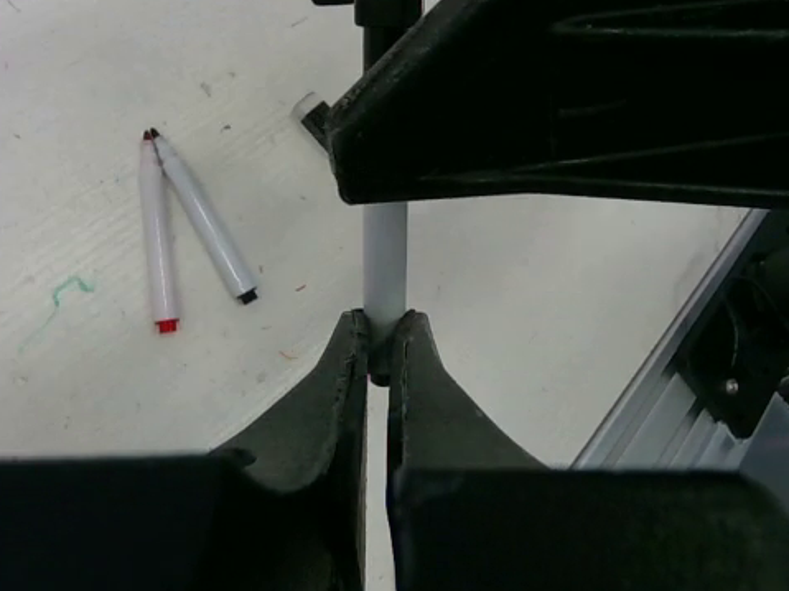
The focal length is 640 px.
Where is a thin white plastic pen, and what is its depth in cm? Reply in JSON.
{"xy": [213, 232], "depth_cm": 28.2}
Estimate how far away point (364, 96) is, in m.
0.086
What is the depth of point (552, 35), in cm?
8.0
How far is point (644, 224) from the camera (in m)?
0.410
